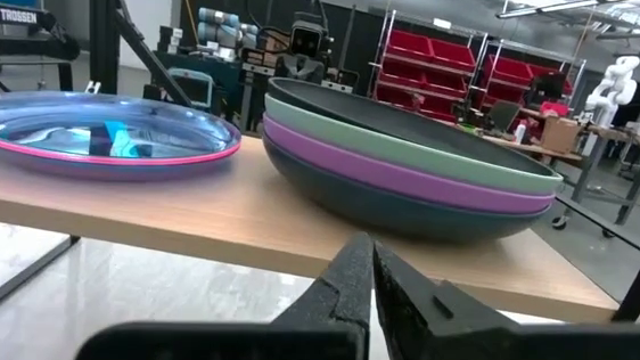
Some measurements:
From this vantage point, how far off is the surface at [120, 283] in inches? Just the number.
13.0
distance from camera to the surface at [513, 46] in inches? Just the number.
142.2
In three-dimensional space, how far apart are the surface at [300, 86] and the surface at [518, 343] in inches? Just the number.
10.6
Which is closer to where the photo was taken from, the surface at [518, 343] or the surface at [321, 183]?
surface at [518, 343]
